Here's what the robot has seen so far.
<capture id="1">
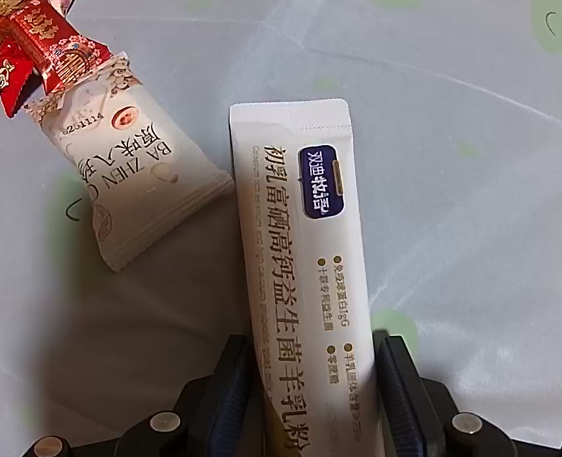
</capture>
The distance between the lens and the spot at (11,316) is 4.8 in.
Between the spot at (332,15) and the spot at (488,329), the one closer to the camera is the spot at (488,329).
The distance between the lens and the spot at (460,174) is 5.3 in.
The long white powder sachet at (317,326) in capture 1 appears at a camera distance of 4.4 in.
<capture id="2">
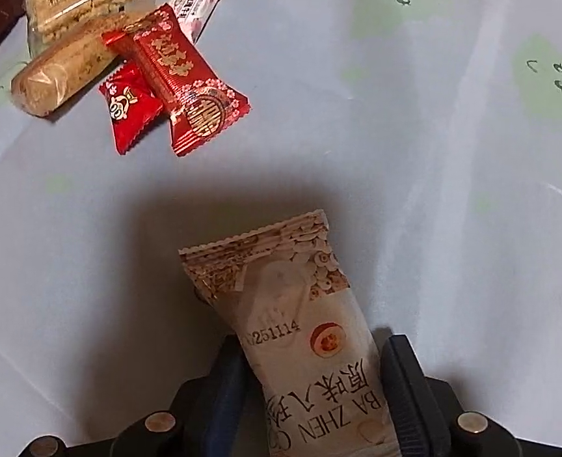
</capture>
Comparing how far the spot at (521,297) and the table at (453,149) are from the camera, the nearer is the spot at (521,297).
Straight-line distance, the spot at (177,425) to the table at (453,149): 5.3 in.
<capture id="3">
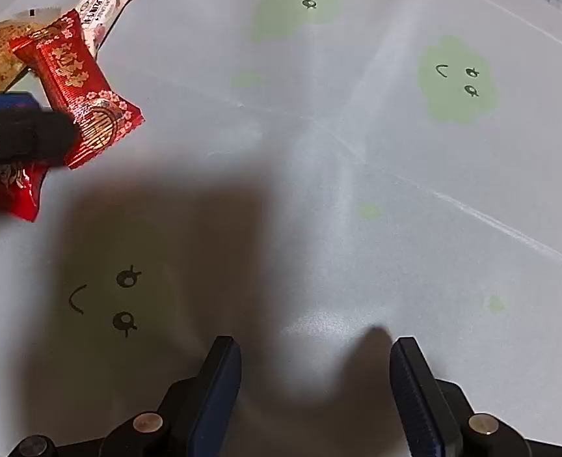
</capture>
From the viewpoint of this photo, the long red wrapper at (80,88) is 5.5 in away.
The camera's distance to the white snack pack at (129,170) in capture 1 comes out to 5.0 in.
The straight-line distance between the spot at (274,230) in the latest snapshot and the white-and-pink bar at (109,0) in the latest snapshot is 5.9 in.
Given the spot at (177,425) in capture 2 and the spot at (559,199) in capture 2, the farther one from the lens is the spot at (559,199) in capture 2.
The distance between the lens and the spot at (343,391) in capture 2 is 4.0 in.
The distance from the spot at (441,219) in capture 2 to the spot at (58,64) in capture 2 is 7.2 in.
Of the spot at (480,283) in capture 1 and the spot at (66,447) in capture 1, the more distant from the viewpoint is the spot at (480,283) in capture 1.
